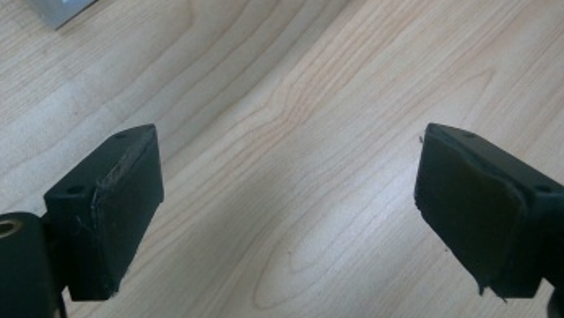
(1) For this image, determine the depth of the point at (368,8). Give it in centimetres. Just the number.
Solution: 18.9
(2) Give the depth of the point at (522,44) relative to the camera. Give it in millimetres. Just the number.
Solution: 203
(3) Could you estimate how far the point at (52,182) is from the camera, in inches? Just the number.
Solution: 5.7
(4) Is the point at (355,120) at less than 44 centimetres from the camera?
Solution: Yes.
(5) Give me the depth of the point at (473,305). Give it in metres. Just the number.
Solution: 0.169
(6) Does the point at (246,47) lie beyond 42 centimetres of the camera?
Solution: No.
